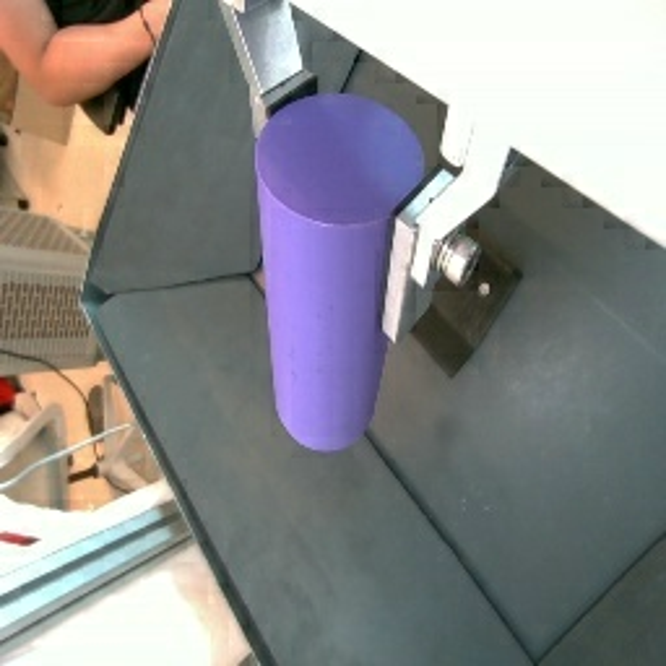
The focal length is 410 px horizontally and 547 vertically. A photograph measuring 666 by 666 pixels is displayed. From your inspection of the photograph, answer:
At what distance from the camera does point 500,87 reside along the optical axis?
0.068 meters

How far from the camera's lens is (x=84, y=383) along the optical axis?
86.76 inches

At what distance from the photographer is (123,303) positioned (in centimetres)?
58.8

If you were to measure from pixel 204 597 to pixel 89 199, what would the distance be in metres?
2.066

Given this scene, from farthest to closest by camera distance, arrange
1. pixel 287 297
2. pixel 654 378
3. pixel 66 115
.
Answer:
pixel 66 115 > pixel 654 378 > pixel 287 297

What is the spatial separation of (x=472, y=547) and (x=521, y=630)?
7.6 cm

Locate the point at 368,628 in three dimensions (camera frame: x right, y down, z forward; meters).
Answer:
(0.045, 0.232, 0.422)

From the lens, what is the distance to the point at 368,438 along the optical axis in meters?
0.515

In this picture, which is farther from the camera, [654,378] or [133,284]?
[133,284]

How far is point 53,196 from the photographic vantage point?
2309 mm

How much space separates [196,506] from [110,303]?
27.2 cm

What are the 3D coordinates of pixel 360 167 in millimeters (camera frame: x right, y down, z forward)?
(10, -36, 116)

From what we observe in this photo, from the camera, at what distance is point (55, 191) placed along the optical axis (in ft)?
7.523

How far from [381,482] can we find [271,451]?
0.135 meters

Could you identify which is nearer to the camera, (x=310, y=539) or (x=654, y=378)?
(x=654, y=378)

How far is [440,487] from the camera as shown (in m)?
0.470

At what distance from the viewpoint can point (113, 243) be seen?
0.572 meters

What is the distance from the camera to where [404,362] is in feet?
1.612

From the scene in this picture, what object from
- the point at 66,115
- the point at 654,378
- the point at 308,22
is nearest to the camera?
the point at 654,378

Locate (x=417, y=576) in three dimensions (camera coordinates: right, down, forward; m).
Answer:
(0.101, 0.200, 0.442)

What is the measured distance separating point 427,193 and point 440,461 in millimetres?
402

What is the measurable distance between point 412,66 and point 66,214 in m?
2.635

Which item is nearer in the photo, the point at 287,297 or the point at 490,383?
the point at 287,297
